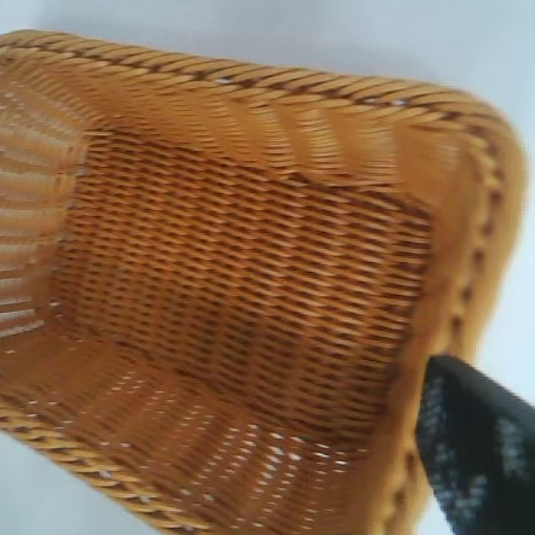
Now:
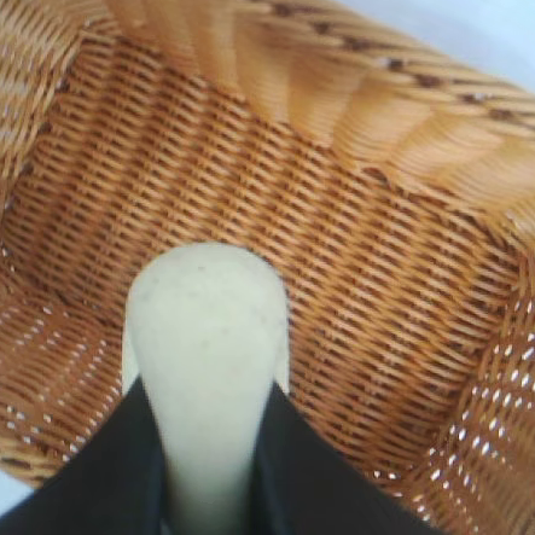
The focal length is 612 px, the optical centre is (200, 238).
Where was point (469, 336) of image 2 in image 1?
[402, 296]
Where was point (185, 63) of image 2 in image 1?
[151, 133]
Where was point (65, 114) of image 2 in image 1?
[83, 192]
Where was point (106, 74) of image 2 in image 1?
[106, 157]
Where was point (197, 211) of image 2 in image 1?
[175, 241]
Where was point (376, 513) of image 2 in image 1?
on the gripper
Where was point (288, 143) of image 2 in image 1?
[233, 172]
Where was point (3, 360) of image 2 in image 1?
[35, 369]
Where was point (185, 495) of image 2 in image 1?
moved
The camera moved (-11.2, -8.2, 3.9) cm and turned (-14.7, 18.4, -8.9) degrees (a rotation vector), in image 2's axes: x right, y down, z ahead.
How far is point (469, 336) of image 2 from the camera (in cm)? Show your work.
In image 1: (402, 296)
Lens distortion: small
Corrected for the turn = (402, 296) rotated by (14.7, -18.4, 8.9) degrees = (200, 153)
Shift in x = 200 - 469 = -269 px
Pixels from centre = 200 - 200 = 0 px
Depth = (focal length × move right - pixels from centre × move ahead) / shift = (612 × (-11.2) - 0 × 3.9) / (-269) = (-6854.4 - 0) / (-269) = -6854.4 / (-269) = 25.5 cm
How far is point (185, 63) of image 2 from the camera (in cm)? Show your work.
In image 1: (151, 133)
Lens distortion: small
Corrected for the turn = (151, 133) rotated by (14.7, -18.4, 8.9) degrees = (-40, -82)
Shift in x = -40 - 185 = -225 px
Pixels from centre = -40 - 200 = -240 px
Depth = (focal length × move right - pixels from centre × move ahead) / shift = (612 × (-11.2) - (-240) × 3.9) / (-225) = (-6854.4 - (-936)) / (-225) = -5918.4 / (-225) = 26.3 cm
